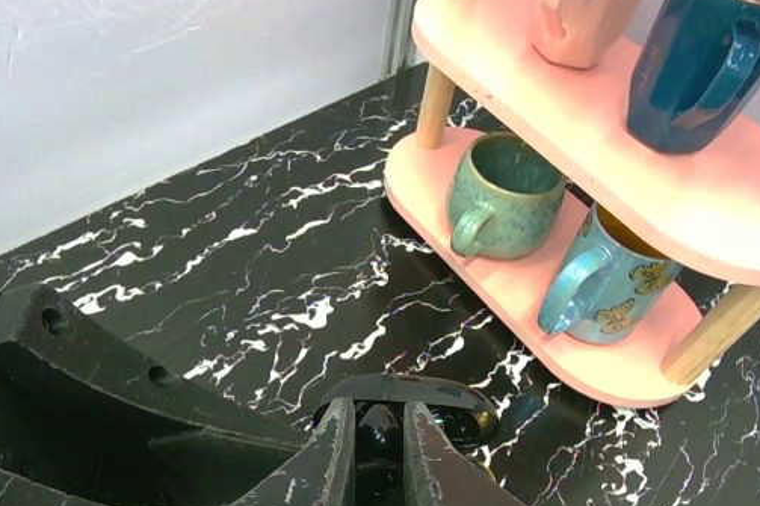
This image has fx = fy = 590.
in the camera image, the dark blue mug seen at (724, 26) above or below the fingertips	above
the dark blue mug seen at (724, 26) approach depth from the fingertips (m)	0.269
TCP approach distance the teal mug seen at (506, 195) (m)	0.332
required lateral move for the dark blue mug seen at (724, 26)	right
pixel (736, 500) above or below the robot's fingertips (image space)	below
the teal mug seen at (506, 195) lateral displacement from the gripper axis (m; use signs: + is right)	+0.104
